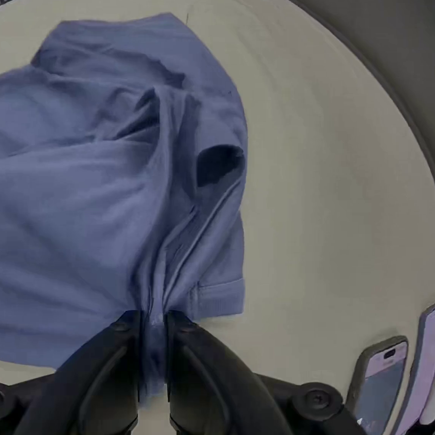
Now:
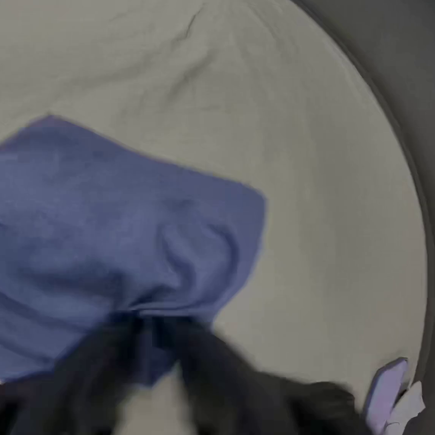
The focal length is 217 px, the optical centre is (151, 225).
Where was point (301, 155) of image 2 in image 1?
[317, 117]
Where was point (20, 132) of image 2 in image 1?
moved
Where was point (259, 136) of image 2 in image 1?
[276, 103]
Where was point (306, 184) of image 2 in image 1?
[327, 142]
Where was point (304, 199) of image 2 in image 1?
[329, 156]
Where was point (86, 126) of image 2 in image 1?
moved
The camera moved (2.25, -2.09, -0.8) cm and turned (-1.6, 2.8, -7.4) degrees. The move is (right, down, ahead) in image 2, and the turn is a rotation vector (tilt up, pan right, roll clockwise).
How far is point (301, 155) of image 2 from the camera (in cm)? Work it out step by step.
Same point in image 1: (317, 117)
Lens distortion: too large to triangulate
Depth by eye ≈ 16.0 cm
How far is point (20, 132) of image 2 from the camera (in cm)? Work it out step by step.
Same point in image 1: it moved, so can't triangulate
Depth by eye ≈ 15.1 cm
